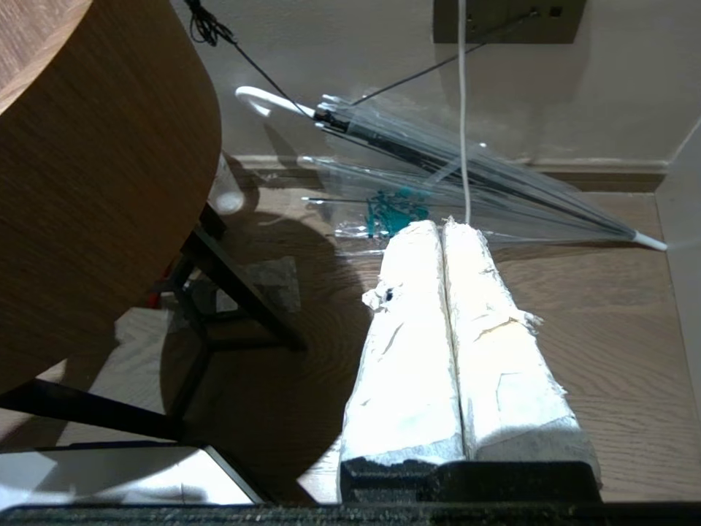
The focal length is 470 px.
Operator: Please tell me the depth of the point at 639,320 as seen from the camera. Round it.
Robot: approximately 69 cm
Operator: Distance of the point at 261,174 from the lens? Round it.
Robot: approximately 89 cm
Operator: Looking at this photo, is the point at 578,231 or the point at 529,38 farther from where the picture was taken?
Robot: the point at 578,231
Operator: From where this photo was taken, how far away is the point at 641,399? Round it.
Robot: approximately 65 cm
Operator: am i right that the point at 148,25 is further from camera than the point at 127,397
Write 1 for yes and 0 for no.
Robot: 0
